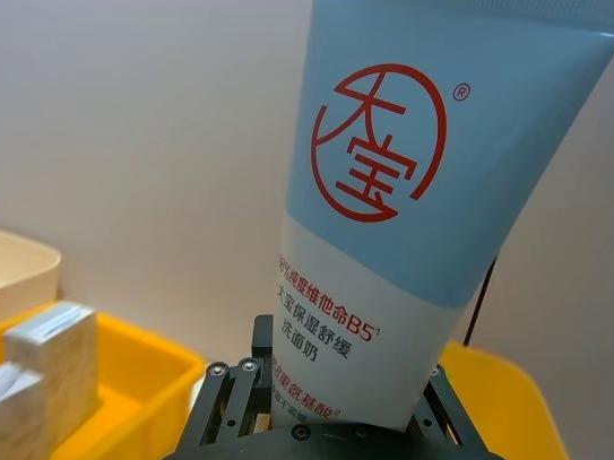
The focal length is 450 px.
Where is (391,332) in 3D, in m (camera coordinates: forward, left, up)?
(0.104, -0.020, -0.024)

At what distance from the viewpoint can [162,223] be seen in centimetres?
47.7

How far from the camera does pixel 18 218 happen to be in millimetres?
541

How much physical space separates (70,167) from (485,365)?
0.48 m

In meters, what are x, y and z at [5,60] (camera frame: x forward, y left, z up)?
(0.492, 0.340, 0.191)

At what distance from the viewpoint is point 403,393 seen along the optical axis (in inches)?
4.51

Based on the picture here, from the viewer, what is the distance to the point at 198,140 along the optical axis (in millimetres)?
443

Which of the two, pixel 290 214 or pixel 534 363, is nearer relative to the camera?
pixel 290 214

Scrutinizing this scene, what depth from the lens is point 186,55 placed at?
1.401ft

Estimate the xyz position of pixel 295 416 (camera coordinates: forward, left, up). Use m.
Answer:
(0.127, 0.003, -0.054)

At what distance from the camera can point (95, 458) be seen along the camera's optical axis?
0.859 feet

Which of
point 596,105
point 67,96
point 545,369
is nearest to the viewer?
point 596,105

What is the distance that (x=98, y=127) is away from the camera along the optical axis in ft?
1.55

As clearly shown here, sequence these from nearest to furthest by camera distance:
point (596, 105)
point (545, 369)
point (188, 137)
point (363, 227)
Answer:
point (363, 227) < point (596, 105) < point (545, 369) < point (188, 137)

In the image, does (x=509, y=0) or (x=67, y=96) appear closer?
(x=509, y=0)

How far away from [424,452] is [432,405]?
0.03m

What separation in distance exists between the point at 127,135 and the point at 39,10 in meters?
0.16

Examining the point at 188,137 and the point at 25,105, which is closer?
the point at 188,137

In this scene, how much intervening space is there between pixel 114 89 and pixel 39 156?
5.39 inches

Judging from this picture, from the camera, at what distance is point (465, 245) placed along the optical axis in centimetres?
9.3

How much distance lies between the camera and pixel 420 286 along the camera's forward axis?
3.84 inches

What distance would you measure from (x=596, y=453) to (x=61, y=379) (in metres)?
0.46

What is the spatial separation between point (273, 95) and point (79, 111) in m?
0.23
